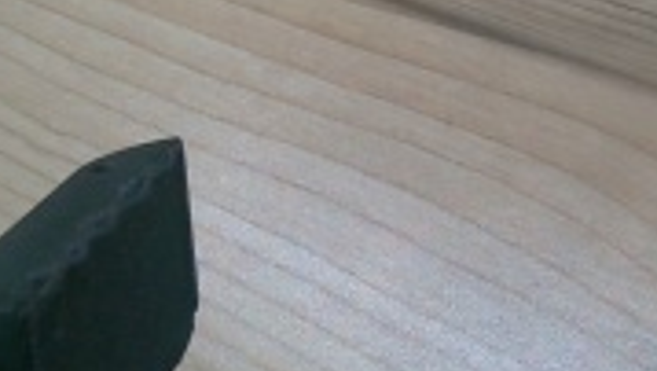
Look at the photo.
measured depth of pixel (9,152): 6.9 inches
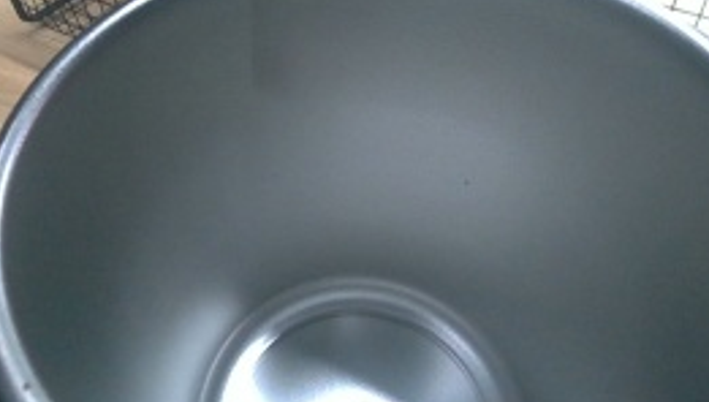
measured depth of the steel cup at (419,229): 5.3 inches
